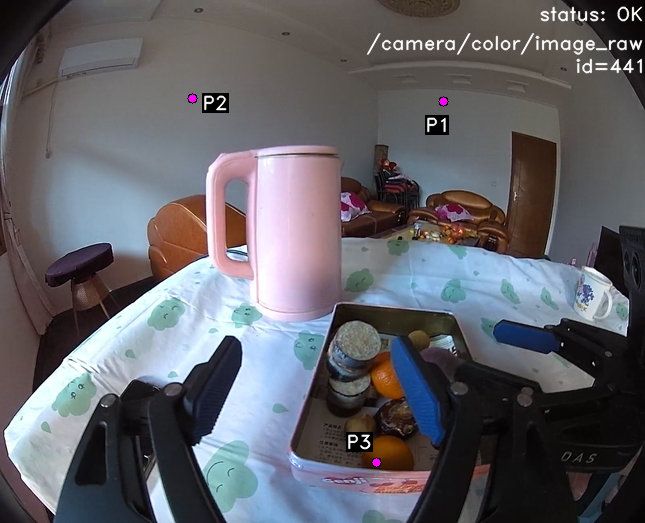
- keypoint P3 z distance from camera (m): 0.13
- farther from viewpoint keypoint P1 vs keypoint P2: keypoint P1
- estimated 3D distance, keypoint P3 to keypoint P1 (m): 5.00
